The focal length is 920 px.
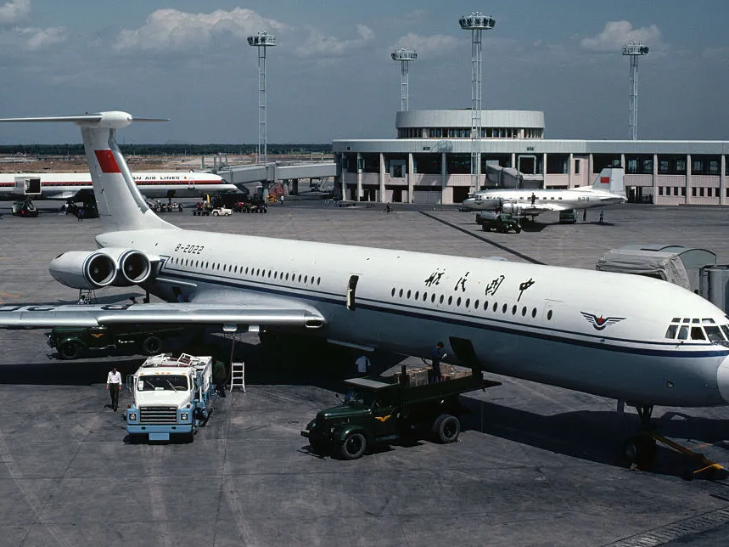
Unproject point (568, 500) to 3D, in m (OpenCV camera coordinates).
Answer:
(4.24, 4.72, 19.14)

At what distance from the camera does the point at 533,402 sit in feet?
89.7

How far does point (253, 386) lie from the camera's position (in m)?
29.4

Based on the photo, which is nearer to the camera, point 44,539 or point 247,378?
point 44,539

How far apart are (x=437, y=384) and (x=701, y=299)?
6687mm

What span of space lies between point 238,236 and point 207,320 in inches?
273

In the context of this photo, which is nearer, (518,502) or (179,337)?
(518,502)

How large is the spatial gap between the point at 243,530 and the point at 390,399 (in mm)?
6218

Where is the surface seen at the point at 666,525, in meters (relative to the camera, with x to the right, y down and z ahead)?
(5.86, 4.88, 17.82)

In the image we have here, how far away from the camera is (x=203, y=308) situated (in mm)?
29722

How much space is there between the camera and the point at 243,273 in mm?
32341

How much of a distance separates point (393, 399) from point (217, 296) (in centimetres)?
1217

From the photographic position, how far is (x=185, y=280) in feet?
114

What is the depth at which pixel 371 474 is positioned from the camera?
21.0 metres

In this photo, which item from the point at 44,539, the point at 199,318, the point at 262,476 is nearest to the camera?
the point at 44,539

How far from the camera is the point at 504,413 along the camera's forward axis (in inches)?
1030

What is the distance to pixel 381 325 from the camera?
26.9 meters

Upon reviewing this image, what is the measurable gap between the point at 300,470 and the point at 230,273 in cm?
1283

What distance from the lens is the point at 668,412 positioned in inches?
1028

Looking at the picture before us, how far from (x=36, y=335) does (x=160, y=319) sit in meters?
11.4

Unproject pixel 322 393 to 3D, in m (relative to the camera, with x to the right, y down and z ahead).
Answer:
(-1.28, 3.70, 28.44)

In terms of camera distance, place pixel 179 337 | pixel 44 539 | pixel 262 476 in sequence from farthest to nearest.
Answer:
pixel 179 337 > pixel 262 476 > pixel 44 539

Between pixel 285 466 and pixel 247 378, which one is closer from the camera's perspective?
pixel 285 466
